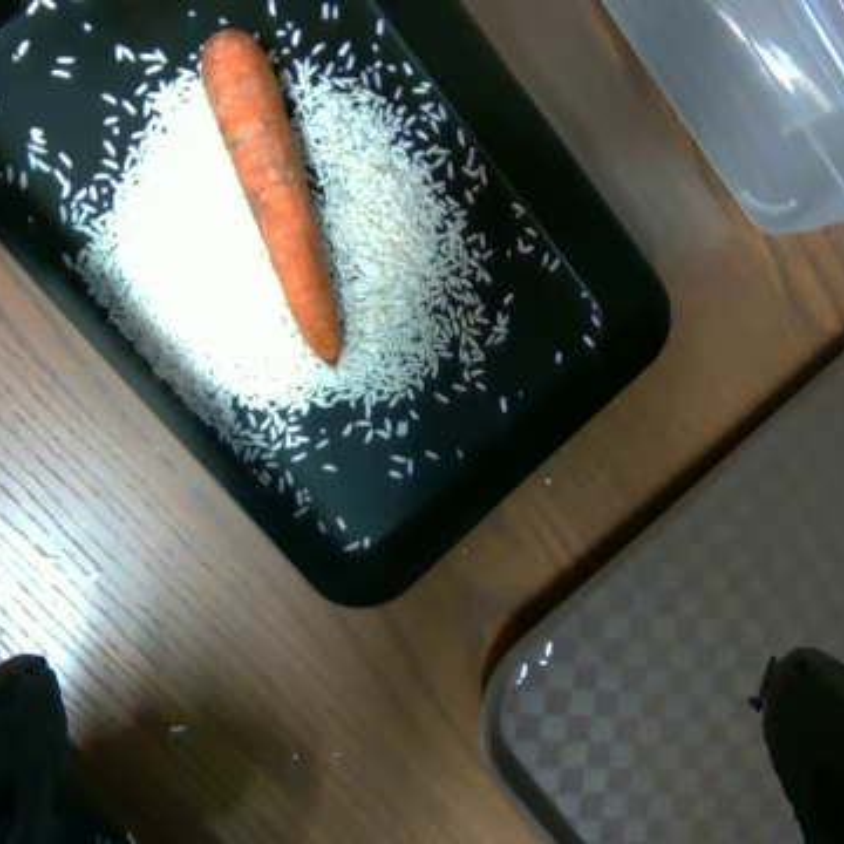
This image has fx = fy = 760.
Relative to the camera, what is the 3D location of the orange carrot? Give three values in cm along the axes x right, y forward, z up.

[-6.3, 27.9, 12.7]

